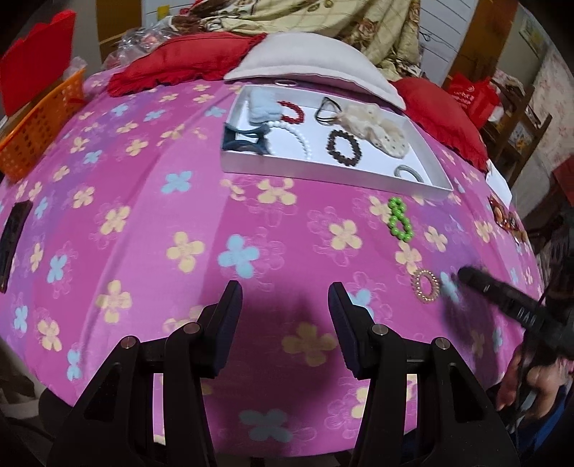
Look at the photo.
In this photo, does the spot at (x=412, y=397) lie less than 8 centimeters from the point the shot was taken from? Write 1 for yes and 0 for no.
0
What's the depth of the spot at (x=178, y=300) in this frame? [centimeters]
It's 16.8 centimeters away.
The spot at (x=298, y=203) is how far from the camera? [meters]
About 0.241 meters.
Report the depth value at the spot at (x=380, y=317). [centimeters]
18.6 centimeters or so.
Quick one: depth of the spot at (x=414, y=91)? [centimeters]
Approximately 44.5 centimeters.
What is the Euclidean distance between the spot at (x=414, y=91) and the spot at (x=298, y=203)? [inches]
That's roughly 21.6 inches.
